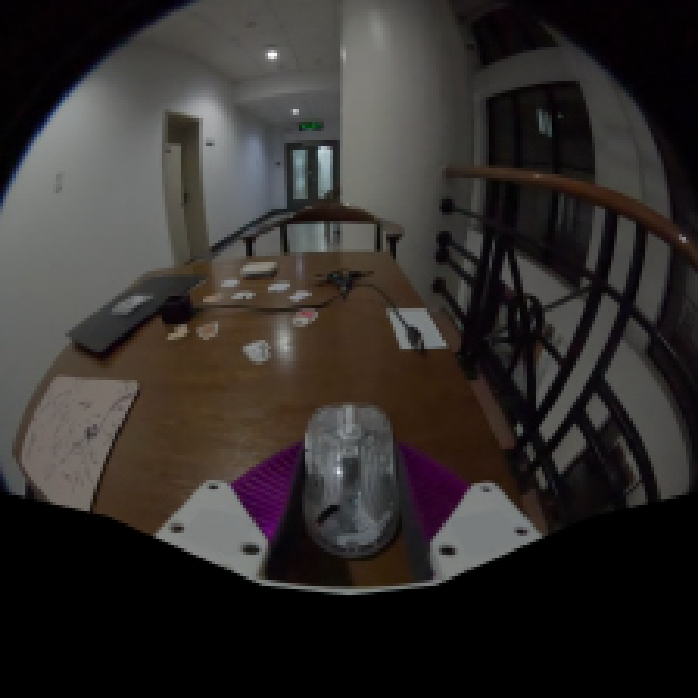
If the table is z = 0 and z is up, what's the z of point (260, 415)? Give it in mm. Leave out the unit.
0
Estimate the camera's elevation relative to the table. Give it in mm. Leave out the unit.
184
